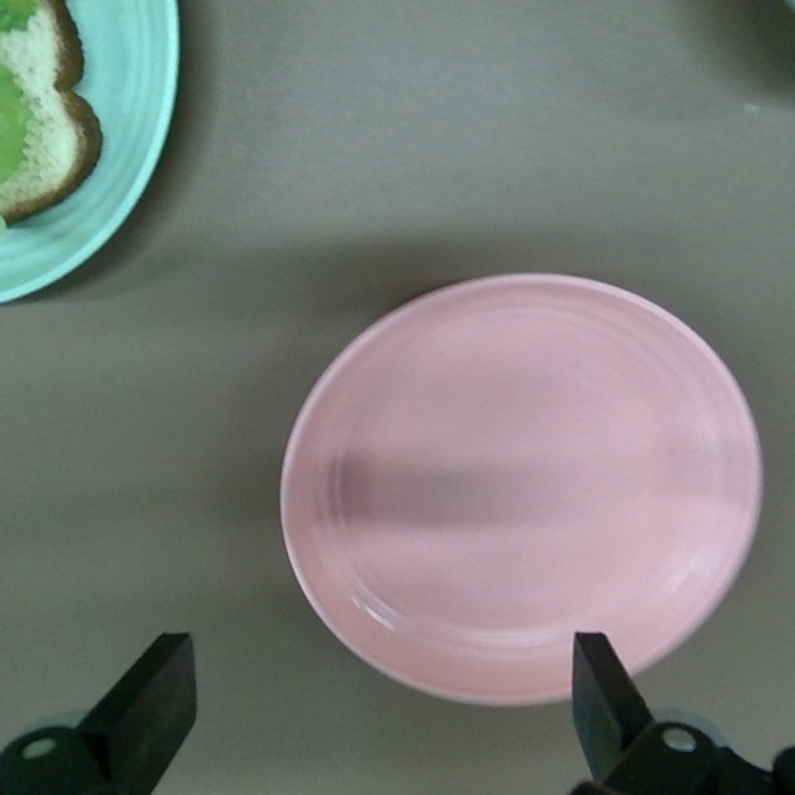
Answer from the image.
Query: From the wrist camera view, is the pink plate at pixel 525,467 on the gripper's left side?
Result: no
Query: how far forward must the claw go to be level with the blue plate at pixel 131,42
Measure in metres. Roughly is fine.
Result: Approx. 0.07 metres.
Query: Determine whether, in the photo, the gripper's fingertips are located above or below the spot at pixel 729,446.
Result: In the photo, the gripper's fingertips are below the spot at pixel 729,446.
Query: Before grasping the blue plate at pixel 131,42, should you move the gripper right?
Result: no
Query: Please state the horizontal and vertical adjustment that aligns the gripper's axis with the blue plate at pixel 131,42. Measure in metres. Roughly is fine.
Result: You'd move 0.09 metres left and 0.18 metres up.
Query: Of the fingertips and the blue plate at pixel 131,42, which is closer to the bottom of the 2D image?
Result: The fingertips are nearer the bottom of the 2D image than the blue plate at pixel 131,42.
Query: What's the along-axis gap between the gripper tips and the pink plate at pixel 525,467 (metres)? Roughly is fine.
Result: Around 0.12 metres to go.
